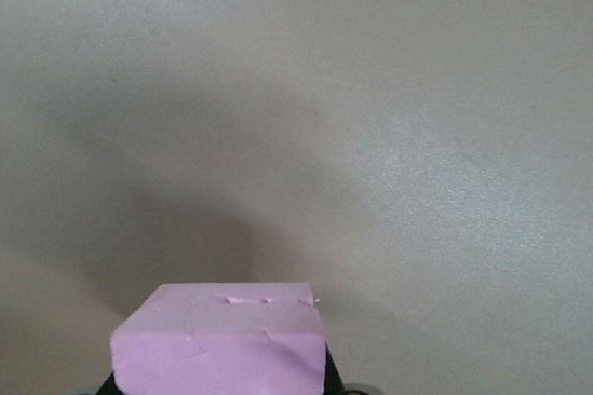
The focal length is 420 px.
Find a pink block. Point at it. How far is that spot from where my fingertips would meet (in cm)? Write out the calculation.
Where the fingertips would meet: at (229, 356), depth ≈ 16.4 cm
Pink block: at (219, 362), depth ≈ 11.8 cm
Ahead = object depth − fingertip depth = 11.8 − 16.4 = -4.6 cm
Right of the fingertips ≈ 0.0 cm
Down from the fingertips ≈ -1.5 cm
Total distance = √(ahead² + right² + down²) = √((-4.6)² + 0.0² + (-1.5)²) = 4.8 cm
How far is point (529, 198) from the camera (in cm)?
20.5
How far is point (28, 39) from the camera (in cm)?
22.1
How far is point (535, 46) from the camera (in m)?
0.20
